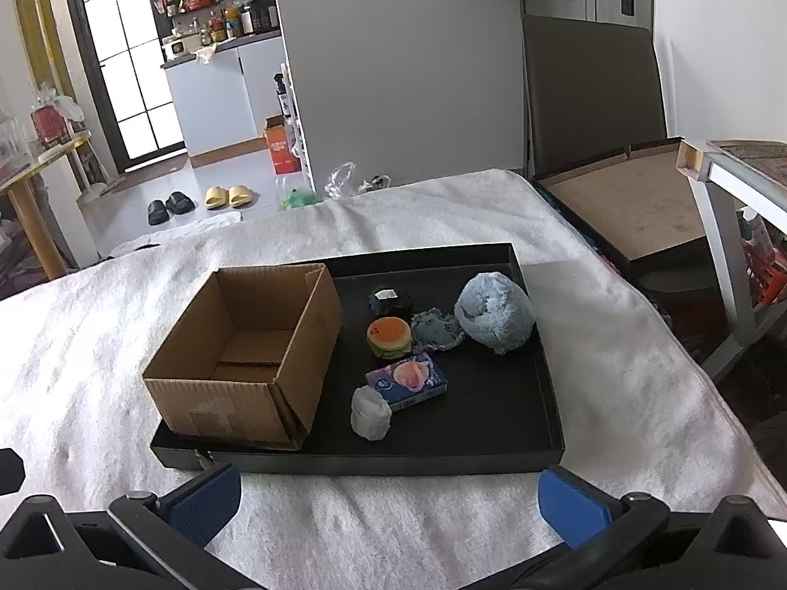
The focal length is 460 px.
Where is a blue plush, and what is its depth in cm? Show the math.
Location: (494, 312)
Opposite edges: (462, 291), (530, 332)
Size in the image = sqrt((530 - 462)^2 + (332 - 291)^2) = 79 px
Actual size ≈ 8.9 cm
Depth = focal length * actual size / size in the image = 460 * 8.9 / 79 = 51.8 cm
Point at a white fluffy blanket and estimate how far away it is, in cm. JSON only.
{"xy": [40, 373], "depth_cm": 62.8}
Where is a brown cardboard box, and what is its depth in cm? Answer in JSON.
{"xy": [226, 348], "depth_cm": 56.3}
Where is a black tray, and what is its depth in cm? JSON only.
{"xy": [494, 421], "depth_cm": 45.3}
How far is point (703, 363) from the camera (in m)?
0.737
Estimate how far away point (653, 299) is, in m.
0.623
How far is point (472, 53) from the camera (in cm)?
150.5
